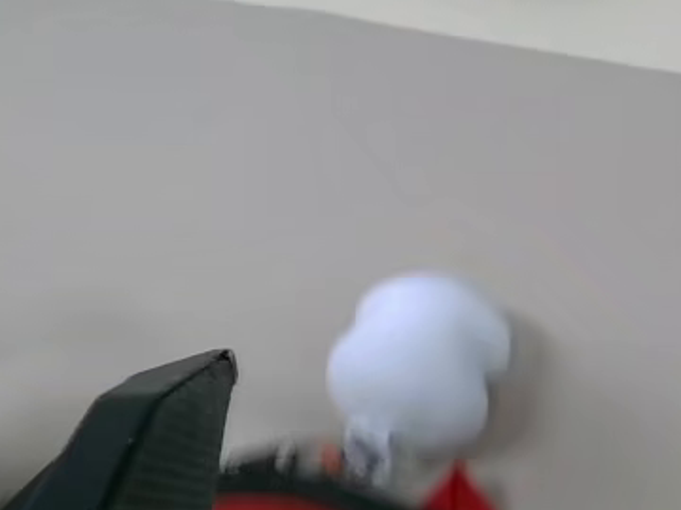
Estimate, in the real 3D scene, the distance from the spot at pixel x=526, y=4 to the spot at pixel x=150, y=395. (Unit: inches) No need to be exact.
21 inches
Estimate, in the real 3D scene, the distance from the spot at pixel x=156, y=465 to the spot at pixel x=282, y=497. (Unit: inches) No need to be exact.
6 inches
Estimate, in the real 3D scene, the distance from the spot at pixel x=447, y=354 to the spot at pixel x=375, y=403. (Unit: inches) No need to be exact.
1 inch
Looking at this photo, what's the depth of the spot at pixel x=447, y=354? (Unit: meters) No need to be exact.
0.24 meters
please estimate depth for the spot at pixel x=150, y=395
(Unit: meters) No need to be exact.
0.08 meters
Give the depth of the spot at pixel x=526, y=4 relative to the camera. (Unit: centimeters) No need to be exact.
55 centimeters
